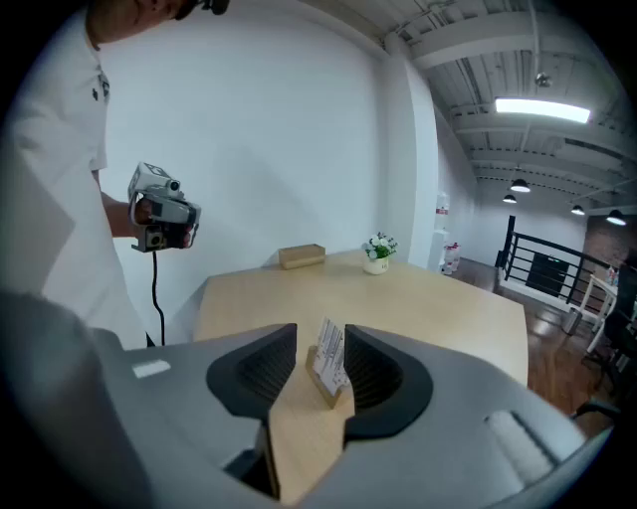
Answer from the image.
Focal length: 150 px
I'd like the distance from the camera to point column 384, row 282. Answer in a sentence.
=> The image puts point column 384, row 282 at a depth of 0.597 m.
Of point column 308, row 300 and point column 408, row 276, which lies nearer to the camera? Answer in a sentence.
=> Out of point column 308, row 300 and point column 408, row 276, closest to the camera is point column 308, row 300.
What distance separates point column 458, row 224 from the camera? Answer in a sentence.
=> From where the picture was taken, point column 458, row 224 is about 2.910 m away.
What is the distance between point column 210, row 139 and point column 444, row 220, measured point to point? Reply in plain English.
=> Straight-line distance, point column 210, row 139 to point column 444, row 220: 2.290 m.
i need the depth for point column 201, row 163
Answer in a sentence.
=> The range from the camera to point column 201, row 163 is 0.519 m.
What's the depth to point column 210, row 139? Answer in a sentence.
=> Measured from the camera, point column 210, row 139 is 0.506 m away.
How far does point column 444, row 220 lie from the point of view of this shot? Answer in a sentence.
=> The distance from the camera to point column 444, row 220 is 1.521 m.
Measure point column 201, row 163 to point column 408, row 276, straight line. Answer in a sentence.
=> The distance from point column 201, row 163 to point column 408, row 276 is 1.092 m.
